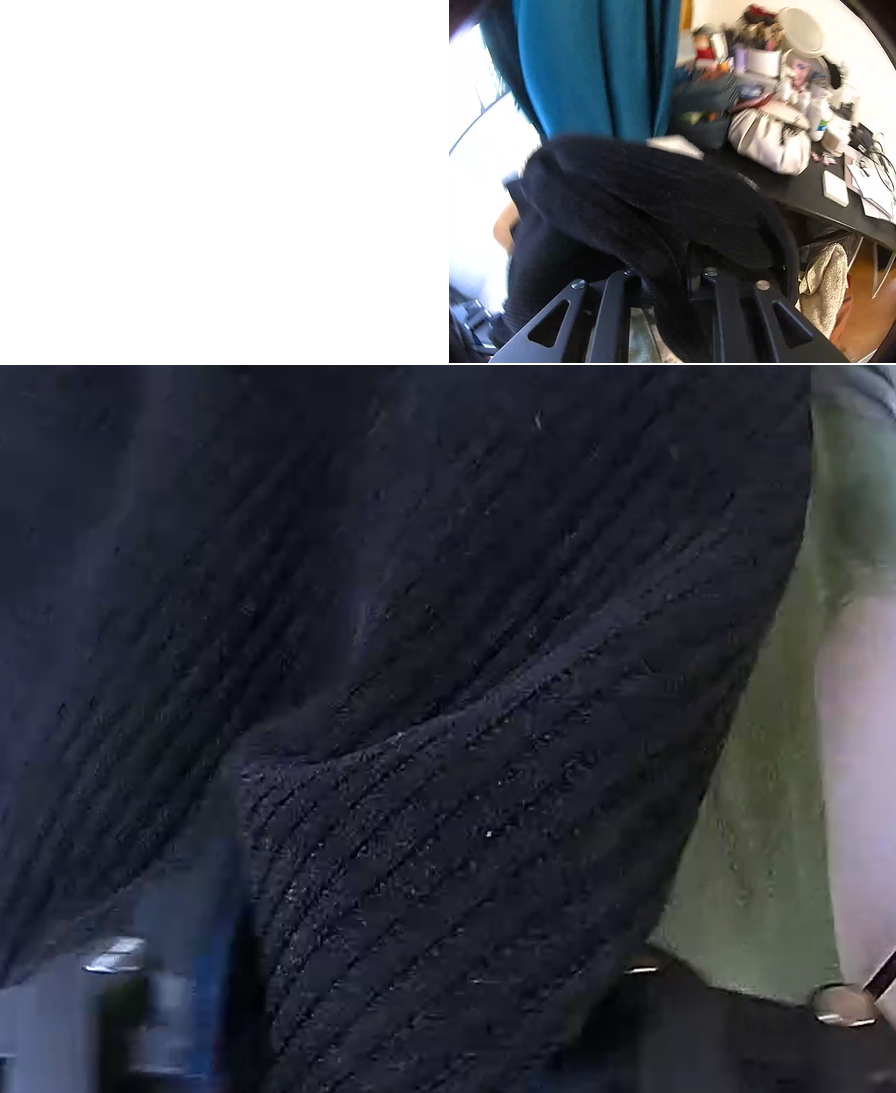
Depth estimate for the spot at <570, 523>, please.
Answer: 10.0 cm
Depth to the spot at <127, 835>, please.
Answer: 11.2 cm
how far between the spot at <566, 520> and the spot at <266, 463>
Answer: 5.5 cm
